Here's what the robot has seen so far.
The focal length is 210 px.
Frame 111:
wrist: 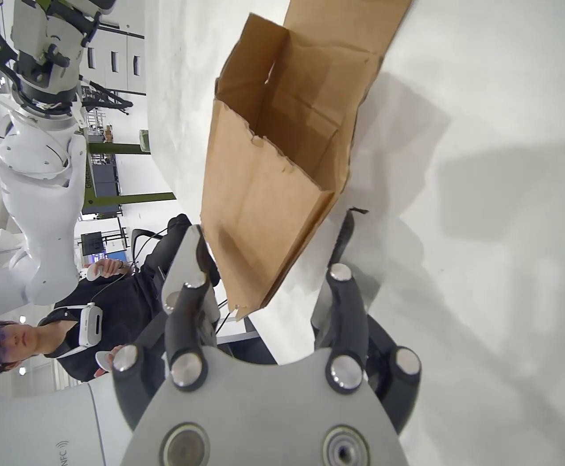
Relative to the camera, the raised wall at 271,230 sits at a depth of 92 mm.
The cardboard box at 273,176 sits 83 mm from the camera.
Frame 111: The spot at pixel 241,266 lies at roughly 114 mm from the camera.
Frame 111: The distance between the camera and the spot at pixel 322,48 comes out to 111 mm.
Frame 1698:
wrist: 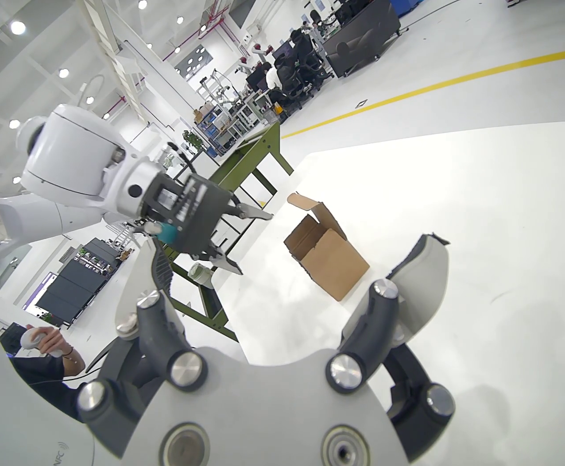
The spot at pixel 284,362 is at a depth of 363 mm.
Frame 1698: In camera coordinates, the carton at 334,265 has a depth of 335 mm.
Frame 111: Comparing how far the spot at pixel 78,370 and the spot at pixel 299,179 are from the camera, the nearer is the spot at pixel 299,179.
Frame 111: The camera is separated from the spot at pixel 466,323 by 96 mm.
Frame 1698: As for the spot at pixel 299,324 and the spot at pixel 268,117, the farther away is the spot at pixel 268,117.
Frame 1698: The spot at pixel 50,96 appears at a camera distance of 3594 mm.
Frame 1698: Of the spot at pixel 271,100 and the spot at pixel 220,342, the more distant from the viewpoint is the spot at pixel 271,100.
